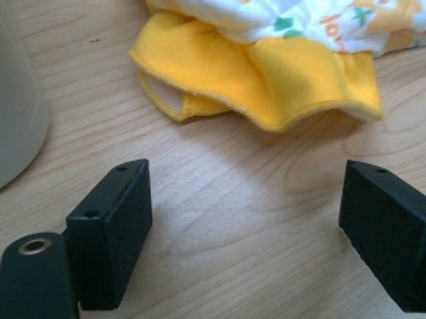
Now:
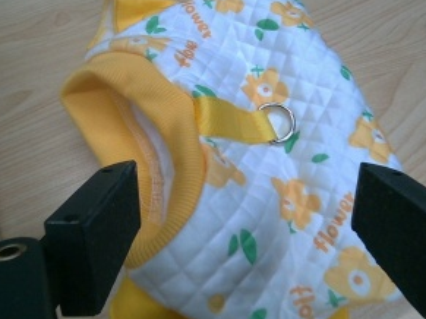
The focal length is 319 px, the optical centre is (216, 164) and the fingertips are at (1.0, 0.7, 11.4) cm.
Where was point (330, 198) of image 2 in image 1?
out of view
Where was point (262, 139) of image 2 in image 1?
out of view
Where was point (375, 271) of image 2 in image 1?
out of view
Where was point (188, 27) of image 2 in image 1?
out of view
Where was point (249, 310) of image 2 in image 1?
[275, 14]
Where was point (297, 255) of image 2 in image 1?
[322, 1]
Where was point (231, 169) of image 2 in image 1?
out of view
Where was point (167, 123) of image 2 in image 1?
out of view
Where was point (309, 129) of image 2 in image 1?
out of view
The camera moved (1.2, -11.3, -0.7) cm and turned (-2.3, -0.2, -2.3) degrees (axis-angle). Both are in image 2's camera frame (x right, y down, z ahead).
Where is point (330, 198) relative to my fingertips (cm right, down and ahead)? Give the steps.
Same point in image 1: out of view, so can't triangulate
Estimated depth ~ 14.9 cm
Right of the camera = (x - centre x) * depth / focal length = (330 - 216) * 14.9 / 319 = 5.3 cm
Down from the camera = (y - centre y) * depth / focal length = (198 - 164) * 14.9 / 319 = 1.6 cm
Offset = (right, down, depth) - fingertips = (5.3, 1.6, 14.9) - (1.0, 0.7, 11.4) = (4.3, 0.9, 3.5) cm
Between the fingers? no
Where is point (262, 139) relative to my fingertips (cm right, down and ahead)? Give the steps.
Same point in image 1: out of view, so can't triangulate
Estimated depth ~ 17.4 cm
Right of the camera = (x - centre x) * depth / focal length = (262 - 216) * 17.4 / 319 = 2.5 cm
Down from the camera = (y - centre y) * depth / focal length = (139 - 164) * 17.4 / 319 = -1.4 cm
Offset = (right, down, depth) - fingertips = (2.5, -1.4, 17.4) - (1.0, 0.7, 11.4) = (1.5, -2.1, 6.0) cm
Between the fingers? no
